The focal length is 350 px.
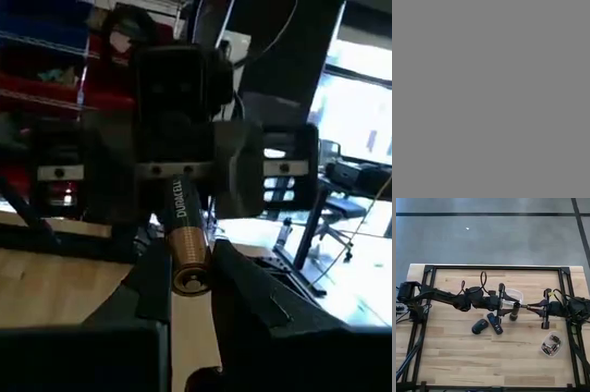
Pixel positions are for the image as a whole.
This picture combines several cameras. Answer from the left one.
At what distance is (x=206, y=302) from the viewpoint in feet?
2.131

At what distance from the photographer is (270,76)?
11.019 feet

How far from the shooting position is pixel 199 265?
0.095m

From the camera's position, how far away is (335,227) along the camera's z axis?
3.578m

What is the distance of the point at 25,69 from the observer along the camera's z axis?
206.4 cm

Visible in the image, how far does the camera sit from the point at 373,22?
3436mm

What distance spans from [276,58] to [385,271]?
2.198m

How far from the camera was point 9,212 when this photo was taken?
77.1 centimetres

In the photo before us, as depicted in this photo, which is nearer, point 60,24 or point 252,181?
point 252,181

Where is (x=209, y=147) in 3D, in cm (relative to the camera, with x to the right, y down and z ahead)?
(0.8, -3.0, 22.1)

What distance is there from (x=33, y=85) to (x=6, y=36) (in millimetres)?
305

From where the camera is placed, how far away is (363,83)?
3.576 metres

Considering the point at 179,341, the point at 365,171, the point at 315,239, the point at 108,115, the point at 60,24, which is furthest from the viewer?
the point at 315,239

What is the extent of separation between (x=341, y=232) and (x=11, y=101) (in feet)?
10.170

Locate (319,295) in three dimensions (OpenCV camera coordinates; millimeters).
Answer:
(884, 720, 2630)

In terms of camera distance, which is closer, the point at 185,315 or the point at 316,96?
the point at 185,315

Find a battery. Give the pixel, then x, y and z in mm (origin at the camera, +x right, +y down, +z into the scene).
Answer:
(185, 242), at (-3, 13, 100)

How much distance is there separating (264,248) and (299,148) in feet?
2.414
